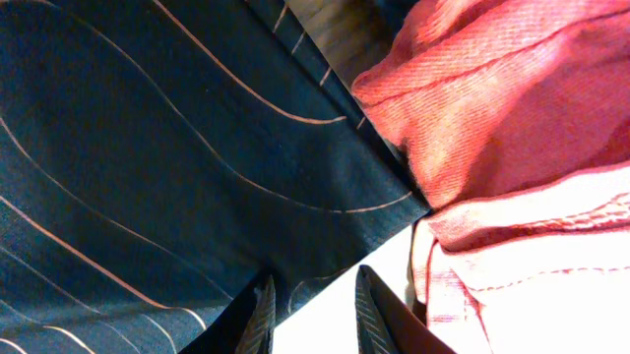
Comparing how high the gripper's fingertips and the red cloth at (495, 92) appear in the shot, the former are lower.
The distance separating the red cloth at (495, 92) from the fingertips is 0.071 m.
